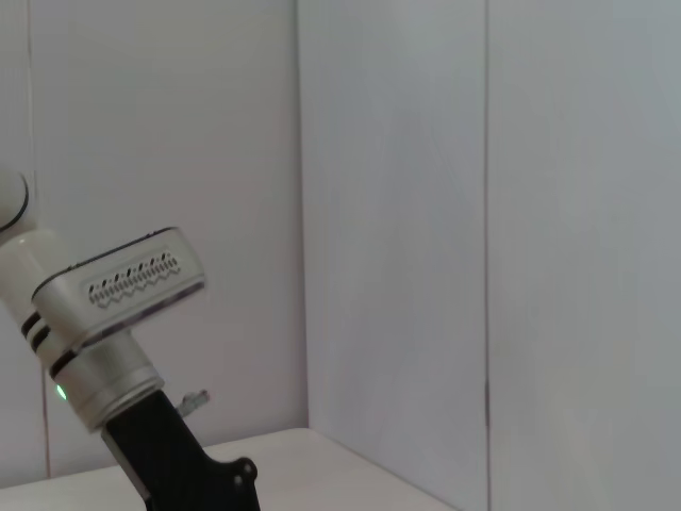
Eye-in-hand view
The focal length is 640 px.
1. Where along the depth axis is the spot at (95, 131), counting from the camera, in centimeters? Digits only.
86.5
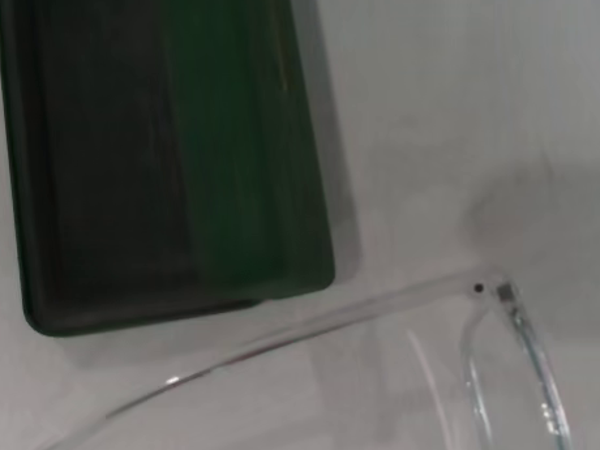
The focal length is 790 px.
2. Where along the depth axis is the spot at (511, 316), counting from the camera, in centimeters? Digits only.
24.0
